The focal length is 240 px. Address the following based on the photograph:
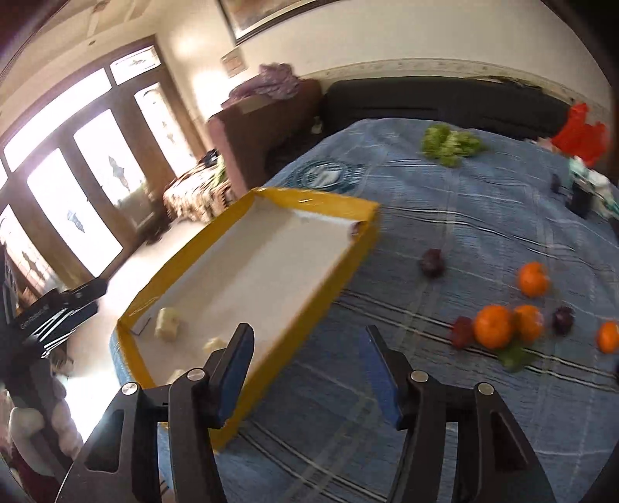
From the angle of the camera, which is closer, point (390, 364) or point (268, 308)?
point (390, 364)

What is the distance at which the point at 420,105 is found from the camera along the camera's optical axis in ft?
3.40

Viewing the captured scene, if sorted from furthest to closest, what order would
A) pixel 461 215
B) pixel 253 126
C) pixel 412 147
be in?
pixel 253 126
pixel 412 147
pixel 461 215

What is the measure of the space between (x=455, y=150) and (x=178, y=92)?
343.2cm

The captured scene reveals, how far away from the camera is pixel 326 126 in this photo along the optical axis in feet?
4.82

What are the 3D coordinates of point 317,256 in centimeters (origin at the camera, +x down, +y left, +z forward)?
(-1.3, -1.4, 27.9)

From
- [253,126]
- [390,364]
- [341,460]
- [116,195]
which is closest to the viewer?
[390,364]

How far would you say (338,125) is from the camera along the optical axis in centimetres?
141.4

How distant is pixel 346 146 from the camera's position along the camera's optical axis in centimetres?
49.1

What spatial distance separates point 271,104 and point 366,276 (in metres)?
1.41

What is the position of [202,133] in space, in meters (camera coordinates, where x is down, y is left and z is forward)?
(-1.841, 1.418, 2.681)

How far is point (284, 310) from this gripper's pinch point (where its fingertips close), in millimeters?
111

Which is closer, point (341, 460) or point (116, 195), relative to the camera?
point (341, 460)

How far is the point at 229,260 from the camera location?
31.9 cm

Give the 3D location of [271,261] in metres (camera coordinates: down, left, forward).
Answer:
(-0.007, 0.043, 0.295)

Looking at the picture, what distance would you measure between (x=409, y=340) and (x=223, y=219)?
0.31 metres

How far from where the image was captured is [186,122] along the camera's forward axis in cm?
247.2

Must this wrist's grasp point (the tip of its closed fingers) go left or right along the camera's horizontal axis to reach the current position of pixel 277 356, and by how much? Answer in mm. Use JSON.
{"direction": "left", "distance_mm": 23}

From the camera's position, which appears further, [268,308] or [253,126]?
[253,126]

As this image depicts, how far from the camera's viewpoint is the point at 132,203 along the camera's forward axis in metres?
2.30

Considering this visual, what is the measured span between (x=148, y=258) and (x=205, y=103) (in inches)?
78.55

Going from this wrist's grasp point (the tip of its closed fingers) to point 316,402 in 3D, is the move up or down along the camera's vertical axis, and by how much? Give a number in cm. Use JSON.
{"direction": "down", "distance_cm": 7.1}

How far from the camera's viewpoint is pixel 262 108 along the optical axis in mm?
1169

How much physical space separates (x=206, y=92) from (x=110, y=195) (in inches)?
66.01

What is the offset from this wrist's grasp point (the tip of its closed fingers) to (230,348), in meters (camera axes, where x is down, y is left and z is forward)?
(-0.003, 0.032, -0.038)

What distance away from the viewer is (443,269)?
20.4 centimetres

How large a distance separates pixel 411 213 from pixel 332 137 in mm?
384
